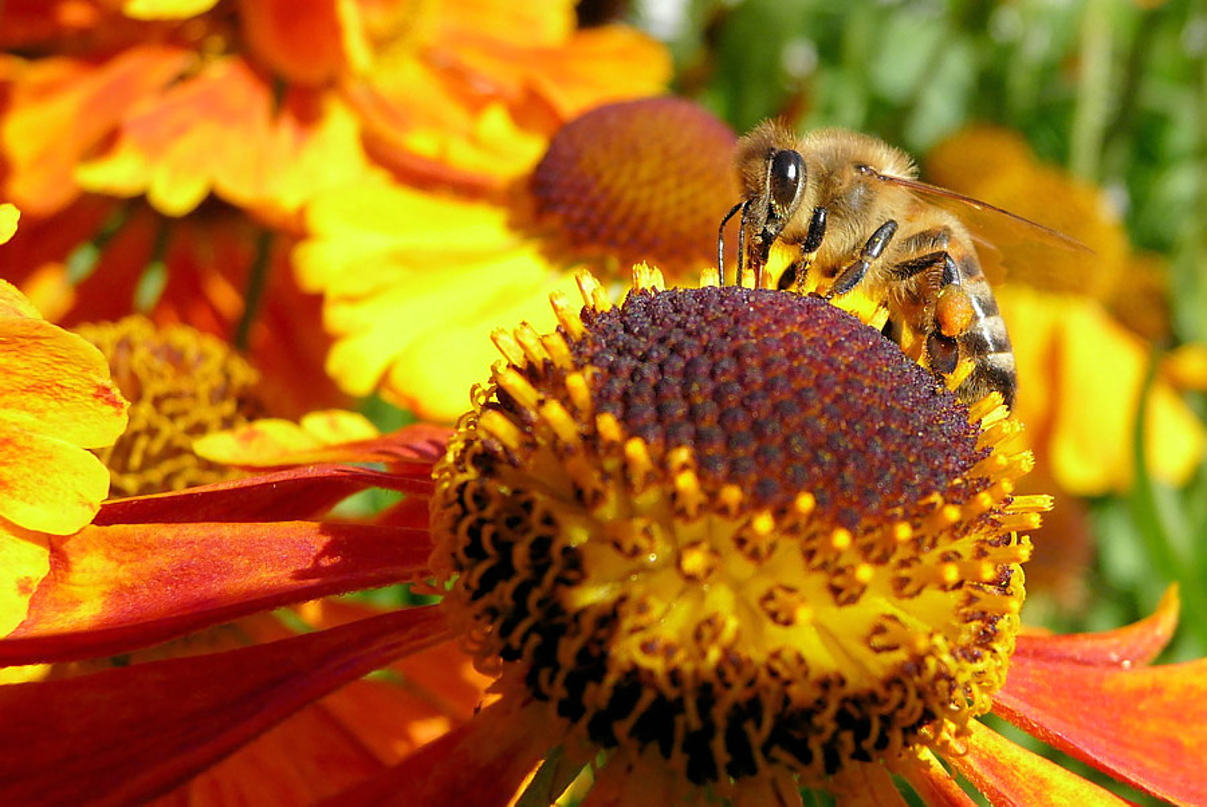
Looking at the flower disk florets at (734, 535), how wide is it? Tell me briefly. -> 1.8 cm wide.
Could you tell me how far apart the flower disk florets at (734, 535) and the honey bee at (887, 244) really are? Tell me briefly. -> Approximately 2.1 cm.
What's the overall length of the honey bee at (887, 244)? Tell me briefly. -> Around 1.4 cm, longest side.
Depth reading at the flower disk florets at (734, 535)? Tell me briefly. -> Around 6.4 cm.
Where along the depth axis is the honey bee at (887, 244), counting from the camera? Tell me briefly. -> Depth: 8.1 cm.
